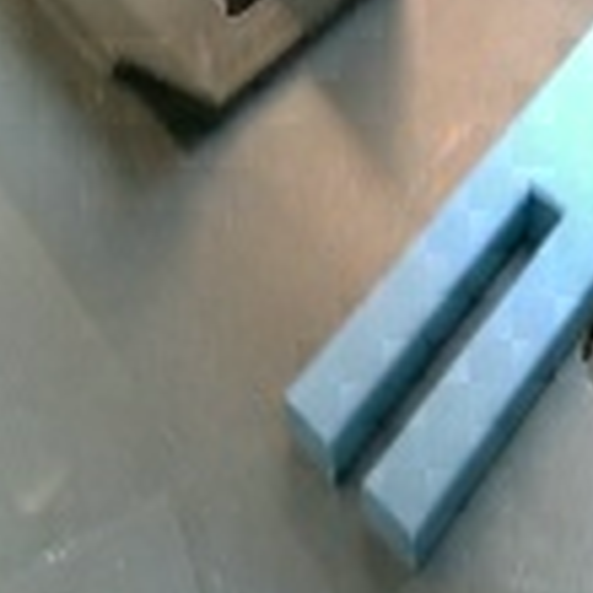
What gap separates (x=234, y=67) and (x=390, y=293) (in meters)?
0.083

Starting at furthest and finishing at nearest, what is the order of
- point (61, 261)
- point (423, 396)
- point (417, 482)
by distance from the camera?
point (61, 261) → point (423, 396) → point (417, 482)

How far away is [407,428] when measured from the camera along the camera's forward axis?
0.610ft

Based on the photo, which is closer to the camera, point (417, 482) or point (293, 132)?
point (417, 482)

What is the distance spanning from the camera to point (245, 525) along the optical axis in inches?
7.71

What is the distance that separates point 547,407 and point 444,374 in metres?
0.026

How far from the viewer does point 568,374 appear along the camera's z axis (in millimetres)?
205

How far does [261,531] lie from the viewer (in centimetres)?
19.5

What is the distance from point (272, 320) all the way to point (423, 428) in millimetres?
52

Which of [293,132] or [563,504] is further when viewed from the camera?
[293,132]

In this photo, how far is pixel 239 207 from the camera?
23.9cm

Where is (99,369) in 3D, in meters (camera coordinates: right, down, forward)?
(-0.049, 0.014, 0.220)

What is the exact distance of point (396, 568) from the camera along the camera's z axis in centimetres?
18.8

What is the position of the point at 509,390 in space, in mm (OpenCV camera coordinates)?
(48, 16, 187)

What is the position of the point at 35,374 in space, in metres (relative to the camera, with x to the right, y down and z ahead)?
(-0.066, 0.015, 0.221)

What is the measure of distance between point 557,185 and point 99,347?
12.2cm

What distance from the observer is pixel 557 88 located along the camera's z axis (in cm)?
22.7

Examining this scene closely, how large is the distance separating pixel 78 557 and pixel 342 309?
0.078 meters

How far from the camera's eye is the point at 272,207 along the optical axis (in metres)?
0.238

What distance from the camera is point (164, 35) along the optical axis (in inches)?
10.36

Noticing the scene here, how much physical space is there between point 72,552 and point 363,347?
75mm

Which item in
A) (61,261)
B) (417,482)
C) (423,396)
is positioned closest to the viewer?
(417,482)

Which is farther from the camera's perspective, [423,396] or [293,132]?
[293,132]
